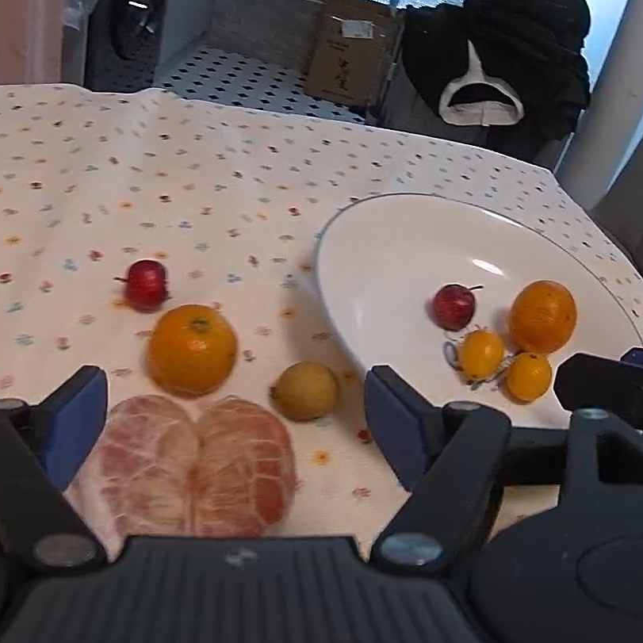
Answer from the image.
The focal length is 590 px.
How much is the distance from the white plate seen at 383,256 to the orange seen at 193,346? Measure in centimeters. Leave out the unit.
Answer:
14.3
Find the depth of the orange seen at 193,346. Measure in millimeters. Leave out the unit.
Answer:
243
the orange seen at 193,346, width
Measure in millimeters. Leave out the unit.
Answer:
37
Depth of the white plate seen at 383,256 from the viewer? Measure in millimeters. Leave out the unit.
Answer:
337
